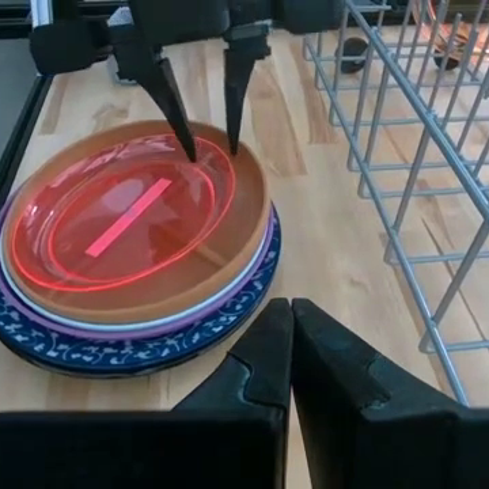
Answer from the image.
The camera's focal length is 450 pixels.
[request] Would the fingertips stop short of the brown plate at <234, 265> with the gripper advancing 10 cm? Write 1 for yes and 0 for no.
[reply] 1
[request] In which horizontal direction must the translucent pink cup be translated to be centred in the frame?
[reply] right
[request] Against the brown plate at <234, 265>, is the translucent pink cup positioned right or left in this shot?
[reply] left
